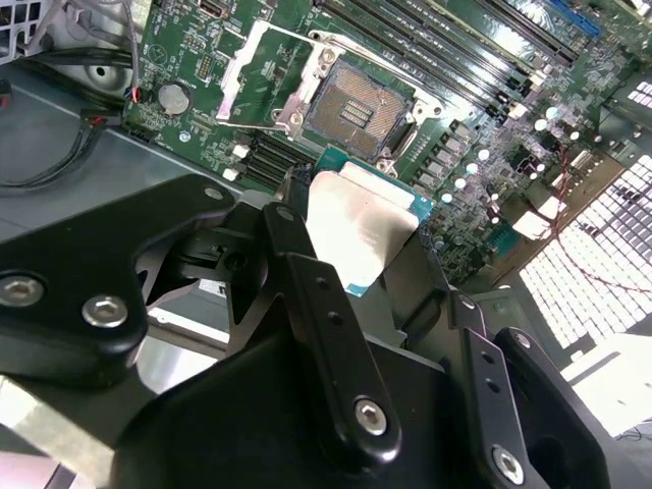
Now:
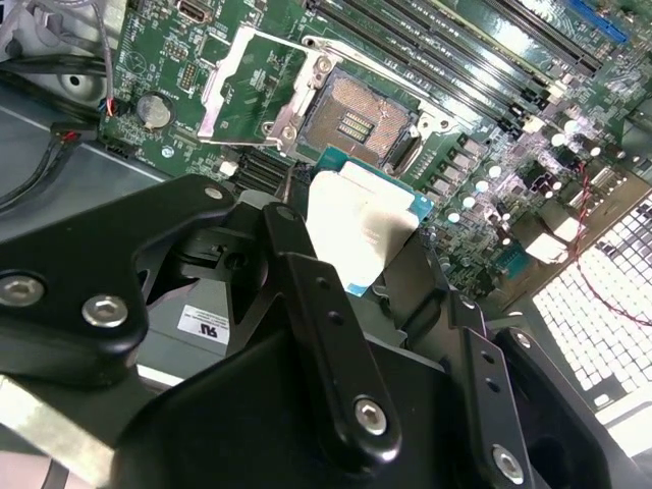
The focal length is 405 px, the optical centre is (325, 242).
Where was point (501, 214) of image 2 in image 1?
[490, 195]
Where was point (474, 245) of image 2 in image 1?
[466, 224]
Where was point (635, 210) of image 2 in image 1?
[609, 188]
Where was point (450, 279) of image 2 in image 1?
[444, 258]
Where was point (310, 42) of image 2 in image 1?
[315, 35]
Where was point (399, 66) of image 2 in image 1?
[396, 58]
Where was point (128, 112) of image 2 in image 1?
[150, 100]
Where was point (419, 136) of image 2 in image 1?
[414, 121]
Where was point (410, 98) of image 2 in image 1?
[405, 86]
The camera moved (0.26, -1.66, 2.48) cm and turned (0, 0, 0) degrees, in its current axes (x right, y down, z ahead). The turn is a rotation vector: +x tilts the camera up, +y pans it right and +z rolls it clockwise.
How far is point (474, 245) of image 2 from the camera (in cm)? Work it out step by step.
Same point in image 1: (466, 224)
Lens distortion: small
With the camera's turn undone = (466, 224) rotated by (0, 0, 0) degrees = (466, 224)
Disparity in y = 224 - 245 = -21 px
Pixels from centre = 224 - 242 = -18 px
Depth = (focal length * move down - pixels from centre * move ahead) / disparity = (405 * (-1.66) - (-18) * 2.48) / (-21) = (-672.3 - (-44.64)) / (-21) = -627.66 / (-21) = 29.9 cm
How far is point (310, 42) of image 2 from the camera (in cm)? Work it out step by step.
Same point in image 1: (315, 35)
Lens distortion: small
With the camera's turn undone = (315, 35) rotated by (0, 0, 0) degrees = (315, 35)
Disparity in y = 35 - 42 = -7 px, too small to triangulate
Depth: about 22.5 cm
